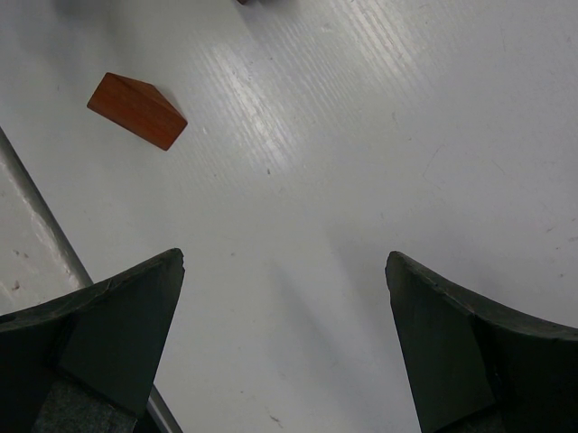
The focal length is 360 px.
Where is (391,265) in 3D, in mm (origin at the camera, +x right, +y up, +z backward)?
(38, -20, -141)

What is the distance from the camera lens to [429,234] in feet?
0.724

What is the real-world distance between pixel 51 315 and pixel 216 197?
0.185m

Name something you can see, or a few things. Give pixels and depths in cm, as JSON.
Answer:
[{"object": "raised edge strip", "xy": [36, 225], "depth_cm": 31.2}]

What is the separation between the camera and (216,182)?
0.258m

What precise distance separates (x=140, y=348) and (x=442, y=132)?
0.627 ft

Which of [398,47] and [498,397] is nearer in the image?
[498,397]

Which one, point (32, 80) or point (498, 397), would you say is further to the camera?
point (32, 80)

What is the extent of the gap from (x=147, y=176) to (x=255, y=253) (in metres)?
0.105

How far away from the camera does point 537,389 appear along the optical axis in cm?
5.6

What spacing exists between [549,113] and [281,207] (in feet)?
0.546

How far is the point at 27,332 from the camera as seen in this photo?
0.215ft

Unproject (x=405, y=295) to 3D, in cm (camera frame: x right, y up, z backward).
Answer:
(3.8, -2.8, -12.4)

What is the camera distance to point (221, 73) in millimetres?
244

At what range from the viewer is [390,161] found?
22.1cm

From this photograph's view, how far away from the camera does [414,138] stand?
0.215 metres

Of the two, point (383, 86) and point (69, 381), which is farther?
point (383, 86)

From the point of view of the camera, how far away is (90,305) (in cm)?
8.7
